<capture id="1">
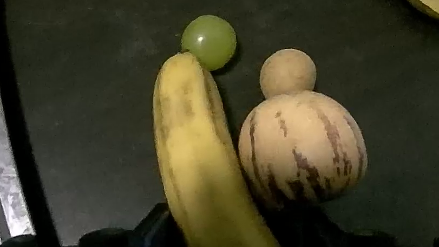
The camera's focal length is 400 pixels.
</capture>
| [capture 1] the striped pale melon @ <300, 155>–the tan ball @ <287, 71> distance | 0.055 m |
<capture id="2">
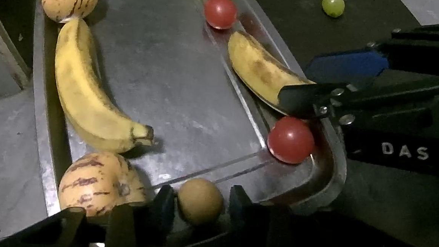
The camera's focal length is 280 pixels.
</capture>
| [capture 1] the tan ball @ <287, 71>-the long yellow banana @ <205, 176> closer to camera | The long yellow banana |
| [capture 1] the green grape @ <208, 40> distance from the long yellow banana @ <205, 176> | 0.069 m |
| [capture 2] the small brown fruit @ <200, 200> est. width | 0.025 m |
